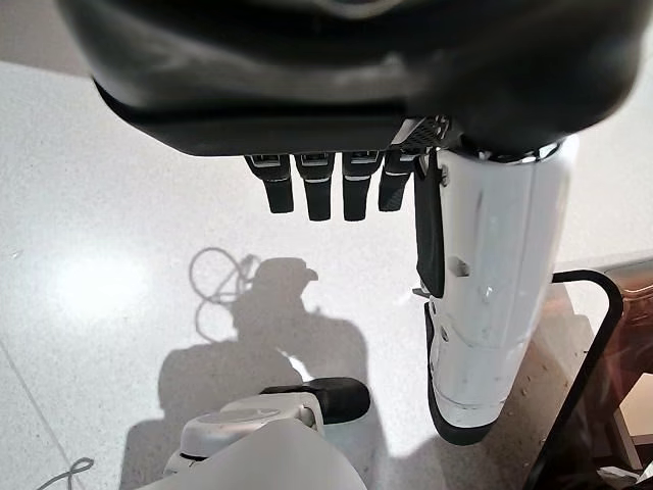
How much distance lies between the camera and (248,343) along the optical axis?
0.550 m

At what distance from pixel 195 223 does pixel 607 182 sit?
0.911 m

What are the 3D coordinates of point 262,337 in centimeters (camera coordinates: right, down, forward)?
(-12.3, 16.4, 55.6)

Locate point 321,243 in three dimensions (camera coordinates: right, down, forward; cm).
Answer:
(-2.6, 0.7, 63.1)

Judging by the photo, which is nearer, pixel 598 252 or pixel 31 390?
pixel 31 390

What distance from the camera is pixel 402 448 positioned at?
1.726 feet

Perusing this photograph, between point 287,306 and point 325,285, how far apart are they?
79 millimetres

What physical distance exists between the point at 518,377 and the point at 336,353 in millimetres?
321

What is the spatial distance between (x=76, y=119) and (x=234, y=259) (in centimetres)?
42.0

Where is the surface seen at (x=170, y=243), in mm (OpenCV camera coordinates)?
(-291, 7, 585)

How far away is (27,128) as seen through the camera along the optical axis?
2.032 feet

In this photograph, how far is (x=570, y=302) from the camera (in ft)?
2.131

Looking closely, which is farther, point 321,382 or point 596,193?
point 596,193

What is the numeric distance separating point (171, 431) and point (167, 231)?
0.321m

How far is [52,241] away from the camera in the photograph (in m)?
0.558

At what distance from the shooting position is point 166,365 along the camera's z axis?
0.522 meters

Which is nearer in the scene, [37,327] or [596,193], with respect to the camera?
[37,327]

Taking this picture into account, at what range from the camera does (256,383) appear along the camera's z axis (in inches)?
20.95

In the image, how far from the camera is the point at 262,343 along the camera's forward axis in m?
0.553

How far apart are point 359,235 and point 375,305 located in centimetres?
13.9

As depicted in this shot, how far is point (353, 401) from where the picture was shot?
507 millimetres
